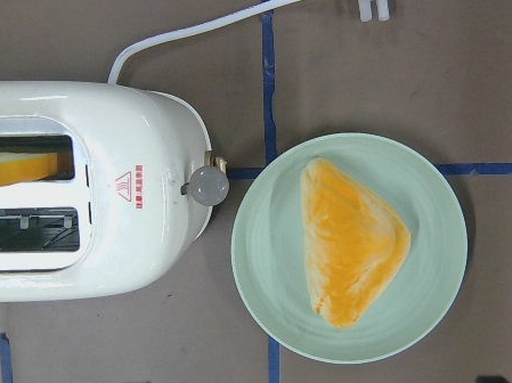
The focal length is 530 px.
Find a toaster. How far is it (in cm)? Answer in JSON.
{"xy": [98, 228], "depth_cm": 30.6}
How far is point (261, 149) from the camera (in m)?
0.459
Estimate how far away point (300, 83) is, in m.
0.452
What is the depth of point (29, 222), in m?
0.369
